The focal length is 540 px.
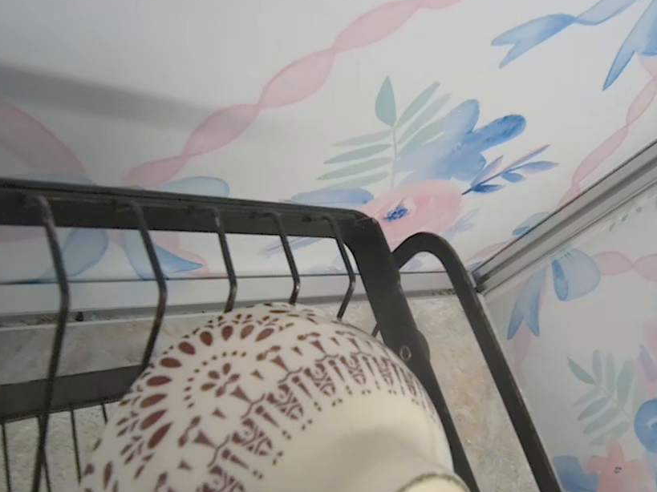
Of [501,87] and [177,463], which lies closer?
[177,463]

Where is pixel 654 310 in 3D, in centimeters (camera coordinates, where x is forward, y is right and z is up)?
(58.2, 37.1, -6.9)

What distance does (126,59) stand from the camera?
0.911ft

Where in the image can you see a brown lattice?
(87,389)

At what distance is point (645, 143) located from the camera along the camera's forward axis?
563 millimetres

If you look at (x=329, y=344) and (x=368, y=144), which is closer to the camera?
(x=329, y=344)

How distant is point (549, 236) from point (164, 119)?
1.656 ft

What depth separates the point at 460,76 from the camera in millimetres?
375

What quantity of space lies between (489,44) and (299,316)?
0.908ft

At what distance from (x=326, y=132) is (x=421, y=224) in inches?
8.34

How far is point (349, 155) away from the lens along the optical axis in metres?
0.407

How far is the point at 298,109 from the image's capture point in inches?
13.69

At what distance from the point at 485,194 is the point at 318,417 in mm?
462

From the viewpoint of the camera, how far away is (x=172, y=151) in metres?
0.340

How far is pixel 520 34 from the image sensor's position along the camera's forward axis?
36.0 cm

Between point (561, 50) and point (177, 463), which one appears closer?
point (177, 463)

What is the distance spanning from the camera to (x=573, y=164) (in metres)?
0.555

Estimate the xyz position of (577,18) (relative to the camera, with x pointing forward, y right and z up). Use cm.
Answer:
(36.4, 16.8, 14.1)
